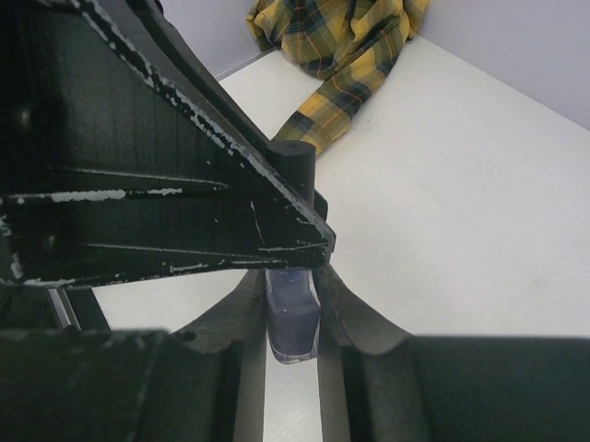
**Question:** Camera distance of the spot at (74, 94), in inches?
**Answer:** 3.0in

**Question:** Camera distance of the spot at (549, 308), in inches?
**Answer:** 16.1in

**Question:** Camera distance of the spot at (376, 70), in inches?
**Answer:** 23.6in

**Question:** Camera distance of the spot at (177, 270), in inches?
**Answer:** 3.7in

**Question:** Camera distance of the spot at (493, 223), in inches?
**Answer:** 18.5in

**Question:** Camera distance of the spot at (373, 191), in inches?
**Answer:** 20.1in

